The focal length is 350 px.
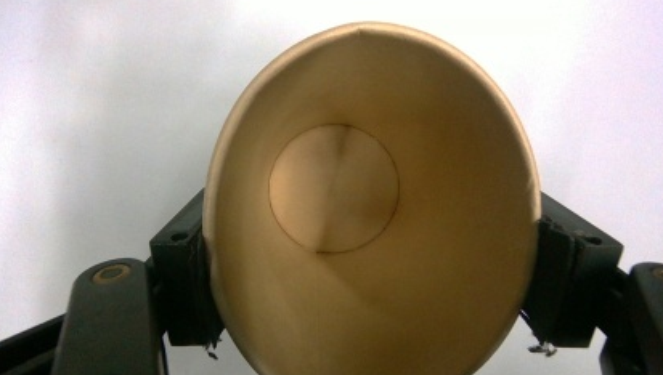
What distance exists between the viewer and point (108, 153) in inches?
5.76

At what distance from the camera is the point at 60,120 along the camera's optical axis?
0.469 feet

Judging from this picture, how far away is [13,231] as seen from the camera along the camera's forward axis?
0.145 meters

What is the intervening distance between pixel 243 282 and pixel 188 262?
1.6cm

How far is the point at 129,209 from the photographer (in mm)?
149

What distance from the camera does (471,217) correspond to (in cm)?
8.4

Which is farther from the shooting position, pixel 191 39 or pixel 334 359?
pixel 191 39

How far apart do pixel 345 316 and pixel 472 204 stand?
44mm

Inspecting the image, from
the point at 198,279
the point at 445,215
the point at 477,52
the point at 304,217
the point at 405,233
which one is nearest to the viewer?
the point at 198,279

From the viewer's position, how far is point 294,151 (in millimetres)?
130

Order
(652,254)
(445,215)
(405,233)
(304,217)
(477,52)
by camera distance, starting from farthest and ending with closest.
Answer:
(652,254), (477,52), (304,217), (405,233), (445,215)

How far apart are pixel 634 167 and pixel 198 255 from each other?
0.215 metres

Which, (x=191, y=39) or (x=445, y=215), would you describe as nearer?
(x=445, y=215)

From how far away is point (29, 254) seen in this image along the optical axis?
0.479ft

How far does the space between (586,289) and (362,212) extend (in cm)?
8.3

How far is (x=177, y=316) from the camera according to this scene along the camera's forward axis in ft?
0.219

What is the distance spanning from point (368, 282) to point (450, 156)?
4.7 cm

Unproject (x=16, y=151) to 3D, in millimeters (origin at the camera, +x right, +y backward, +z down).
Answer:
(-128, -142, -15)

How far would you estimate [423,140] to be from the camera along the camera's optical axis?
0.096 meters

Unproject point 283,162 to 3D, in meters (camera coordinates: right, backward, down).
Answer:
(-0.018, -0.131, -0.009)

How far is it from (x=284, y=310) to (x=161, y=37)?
0.125 meters

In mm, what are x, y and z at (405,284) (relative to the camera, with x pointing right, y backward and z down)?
(21, -97, 27)

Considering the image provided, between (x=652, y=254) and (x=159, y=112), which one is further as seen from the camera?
(x=652, y=254)
